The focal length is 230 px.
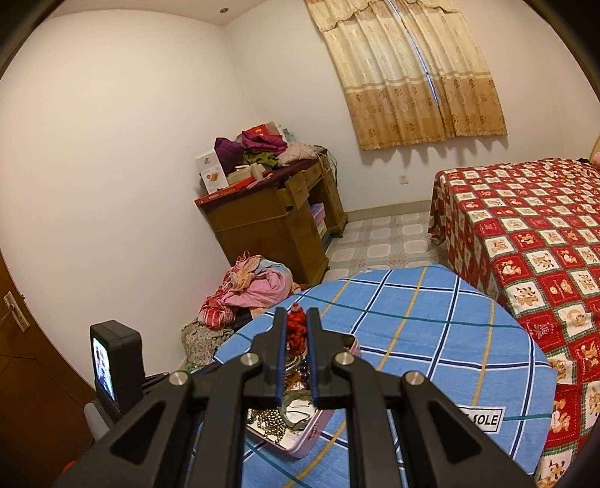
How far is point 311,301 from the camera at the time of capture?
49.0cm

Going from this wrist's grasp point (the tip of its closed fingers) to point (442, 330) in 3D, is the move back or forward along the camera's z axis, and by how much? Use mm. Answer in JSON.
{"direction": "forward", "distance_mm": 165}

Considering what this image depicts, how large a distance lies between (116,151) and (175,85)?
2.437ft

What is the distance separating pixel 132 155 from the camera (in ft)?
3.124

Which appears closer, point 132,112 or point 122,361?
point 122,361

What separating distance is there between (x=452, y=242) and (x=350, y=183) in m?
1.414

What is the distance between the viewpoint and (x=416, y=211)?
2014 millimetres

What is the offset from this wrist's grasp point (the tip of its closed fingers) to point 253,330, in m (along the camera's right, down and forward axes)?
(-0.084, 0.121, 0.336)

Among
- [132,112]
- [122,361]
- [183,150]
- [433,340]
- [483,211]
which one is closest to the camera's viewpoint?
[122,361]

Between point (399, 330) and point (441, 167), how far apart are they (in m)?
2.045

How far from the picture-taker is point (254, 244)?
142.8 cm

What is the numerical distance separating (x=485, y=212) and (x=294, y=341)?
0.773 metres

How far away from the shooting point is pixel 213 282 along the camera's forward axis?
1461mm

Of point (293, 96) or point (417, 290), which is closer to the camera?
point (417, 290)

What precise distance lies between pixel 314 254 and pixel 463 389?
4.334 feet

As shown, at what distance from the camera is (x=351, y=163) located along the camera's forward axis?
6.692ft

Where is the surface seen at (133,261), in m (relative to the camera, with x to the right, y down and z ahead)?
(-0.817, 0.028, 0.975)

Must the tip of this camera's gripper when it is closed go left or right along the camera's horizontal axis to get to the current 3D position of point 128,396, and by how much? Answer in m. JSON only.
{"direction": "left", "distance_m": 0.118}

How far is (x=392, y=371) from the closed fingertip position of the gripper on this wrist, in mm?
249

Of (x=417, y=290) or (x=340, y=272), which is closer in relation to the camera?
(x=417, y=290)

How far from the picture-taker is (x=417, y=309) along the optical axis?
1.174ft

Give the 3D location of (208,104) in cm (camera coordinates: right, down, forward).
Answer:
(-68.0, -122.5, 146.6)

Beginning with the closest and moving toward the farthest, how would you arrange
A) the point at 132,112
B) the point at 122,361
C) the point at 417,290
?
the point at 122,361 < the point at 417,290 < the point at 132,112

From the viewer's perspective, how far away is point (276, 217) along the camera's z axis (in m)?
1.260

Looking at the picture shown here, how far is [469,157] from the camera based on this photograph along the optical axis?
1511mm

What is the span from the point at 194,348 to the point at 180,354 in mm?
128

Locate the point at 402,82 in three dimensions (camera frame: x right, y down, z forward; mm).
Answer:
(928, -1481, 1368)
